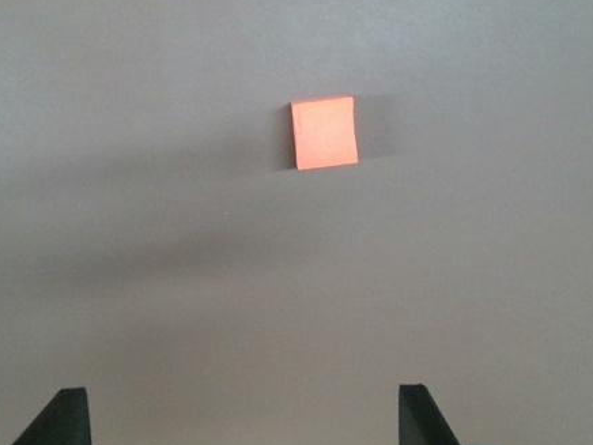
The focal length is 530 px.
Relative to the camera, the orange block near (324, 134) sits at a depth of 51.2 centimetres.
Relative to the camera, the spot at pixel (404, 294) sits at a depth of 61.0 centimetres.
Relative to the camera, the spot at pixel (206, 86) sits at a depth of 54.5 centimetres.
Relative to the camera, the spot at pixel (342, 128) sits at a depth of 51.1 centimetres.
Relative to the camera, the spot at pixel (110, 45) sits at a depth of 53.2 centimetres.
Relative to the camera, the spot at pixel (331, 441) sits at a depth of 66.2 centimetres.
